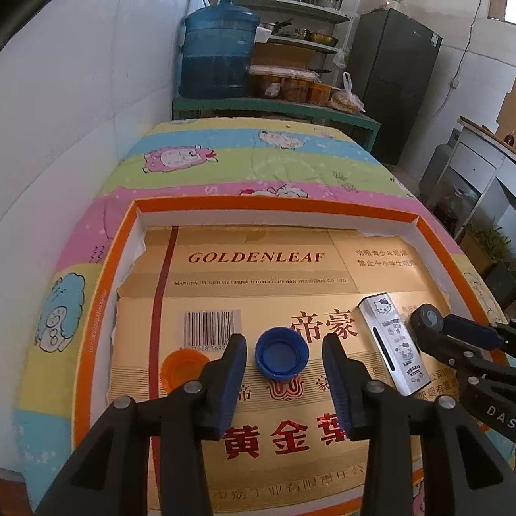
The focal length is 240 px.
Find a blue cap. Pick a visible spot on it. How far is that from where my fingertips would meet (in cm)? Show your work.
Where the fingertips would meet: at (285, 340), depth ≈ 13.1 cm
Blue cap: at (281, 353), depth ≈ 13.6 cm
Forward = object depth − fingertip depth = 13.6 − 13.1 = 0.5 cm
Right of the fingertips ≈ -0.2 cm
Down from the fingertips ≈ 0.9 cm
Straight-line distance = √(forward² + right² + down²) = √(0.5² + (-0.2)² + 0.9²) = 1.0 cm
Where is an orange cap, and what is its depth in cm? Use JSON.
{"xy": [181, 366], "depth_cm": 11.7}
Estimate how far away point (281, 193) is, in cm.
27.4
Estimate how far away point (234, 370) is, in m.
0.095
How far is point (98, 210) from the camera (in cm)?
21.0
